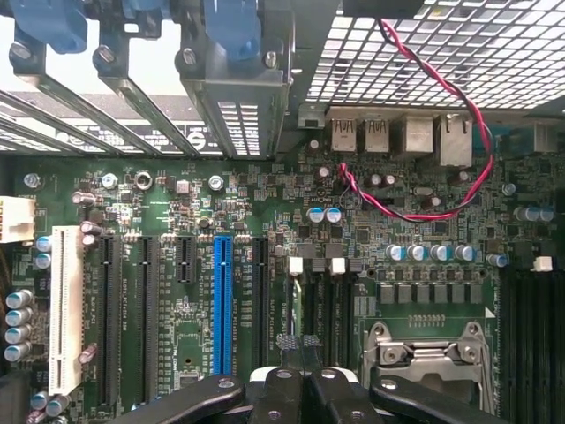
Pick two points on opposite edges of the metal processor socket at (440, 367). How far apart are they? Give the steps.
Real span ≈ 7.5 cm
Edge pixels: (364, 367), (490, 367)
Span in the image = 490 - 364 = 126 px
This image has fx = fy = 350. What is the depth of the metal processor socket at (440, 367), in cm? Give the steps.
Distance = focal length * real span / span in the image = 350 * 7.5 / 126 = 20.8 cm
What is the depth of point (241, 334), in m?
0.195
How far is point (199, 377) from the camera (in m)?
0.193
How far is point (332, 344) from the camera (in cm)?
19.5
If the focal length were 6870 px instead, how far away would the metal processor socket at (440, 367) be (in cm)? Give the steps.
Distance = focal length * real span / span in the image = 6870 * 7.5 / 126 = 408.9 cm
